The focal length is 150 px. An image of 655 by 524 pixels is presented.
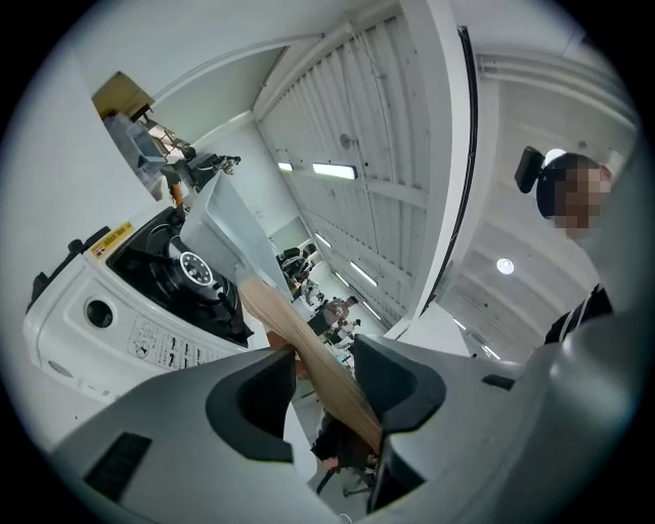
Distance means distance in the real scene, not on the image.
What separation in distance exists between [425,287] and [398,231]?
42.76 inches

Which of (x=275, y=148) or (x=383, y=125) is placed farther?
(x=275, y=148)

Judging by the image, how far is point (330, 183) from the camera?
3430mm

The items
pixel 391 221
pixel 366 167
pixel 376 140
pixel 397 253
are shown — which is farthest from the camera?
pixel 397 253

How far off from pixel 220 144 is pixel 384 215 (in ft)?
18.298

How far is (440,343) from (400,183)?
5275 millimetres

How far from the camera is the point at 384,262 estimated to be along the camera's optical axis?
12.094 feet

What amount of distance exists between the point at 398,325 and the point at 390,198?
11.242 feet

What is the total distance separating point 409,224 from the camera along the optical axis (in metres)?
2.192

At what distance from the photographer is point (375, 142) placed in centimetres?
169.0

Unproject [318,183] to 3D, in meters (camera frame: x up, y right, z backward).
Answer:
(2.125, -0.243, -3.909)

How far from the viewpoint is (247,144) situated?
166.93 inches

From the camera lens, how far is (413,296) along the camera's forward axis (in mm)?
2964

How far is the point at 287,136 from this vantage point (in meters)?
3.461

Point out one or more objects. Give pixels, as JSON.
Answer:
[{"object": "pan", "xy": [221, 221]}, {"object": "handle", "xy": [298, 333]}]

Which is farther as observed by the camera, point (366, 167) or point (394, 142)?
point (366, 167)

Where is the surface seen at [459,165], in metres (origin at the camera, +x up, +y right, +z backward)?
(0.882, 1.192, -1.012)

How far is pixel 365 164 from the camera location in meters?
2.111
